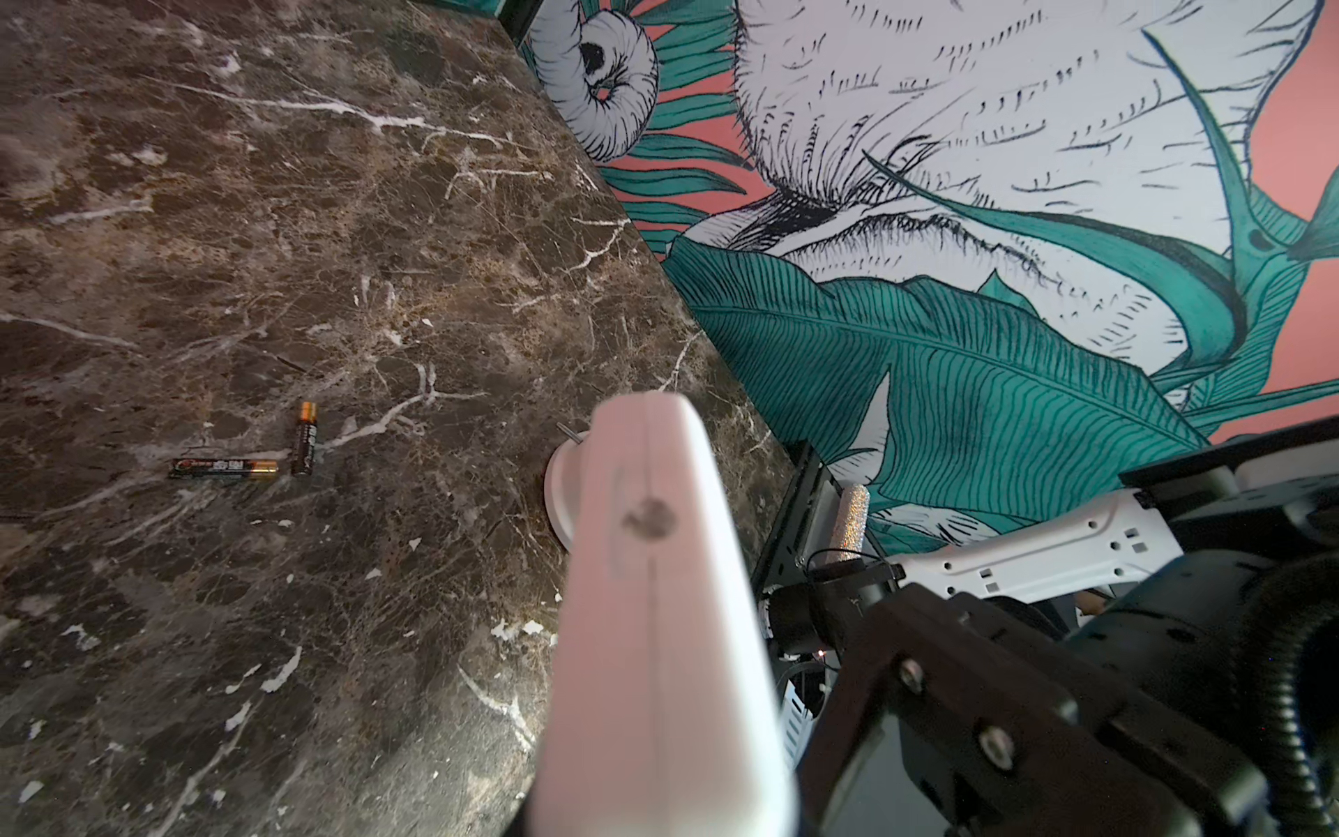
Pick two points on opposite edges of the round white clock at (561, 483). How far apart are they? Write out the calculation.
Physical size ≈ 7.8 cm
Edge pixels: (555, 536), (568, 437)
Size in pixels = √((568 − 555)² + (536 − 437)²) = 100 px
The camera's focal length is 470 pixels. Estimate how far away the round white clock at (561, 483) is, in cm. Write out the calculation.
Distance = focal length × physical size ÷ size in pixels = 470 × 7.8 ÷ 100 = 36.7 cm
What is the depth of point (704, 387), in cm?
61.1
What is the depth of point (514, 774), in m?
0.294
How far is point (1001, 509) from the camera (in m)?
0.655
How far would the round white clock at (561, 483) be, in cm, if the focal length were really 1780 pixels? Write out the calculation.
Distance = focal length × physical size ÷ size in pixels = 1780 × 7.8 ÷ 100 = 138.8 cm
